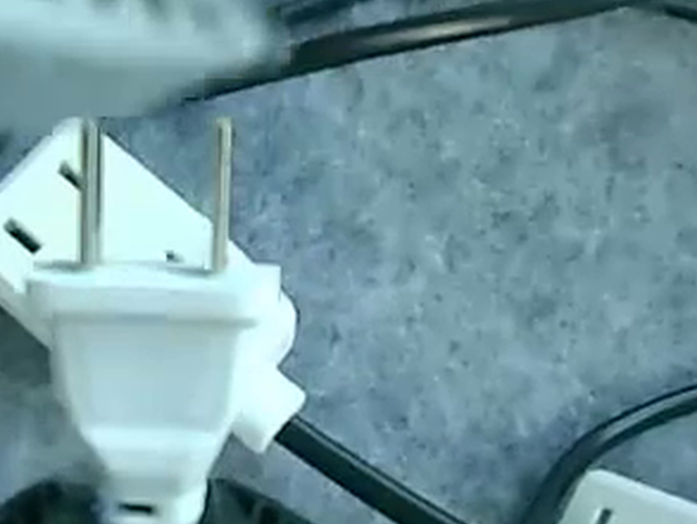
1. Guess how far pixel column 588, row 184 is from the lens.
I'd estimate 19.7 cm.
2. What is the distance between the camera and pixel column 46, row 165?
Around 15.9 cm.
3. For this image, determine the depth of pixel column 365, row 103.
19.1 cm or so.
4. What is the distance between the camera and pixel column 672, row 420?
18.7 cm from the camera.
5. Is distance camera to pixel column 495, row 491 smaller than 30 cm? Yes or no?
Yes.
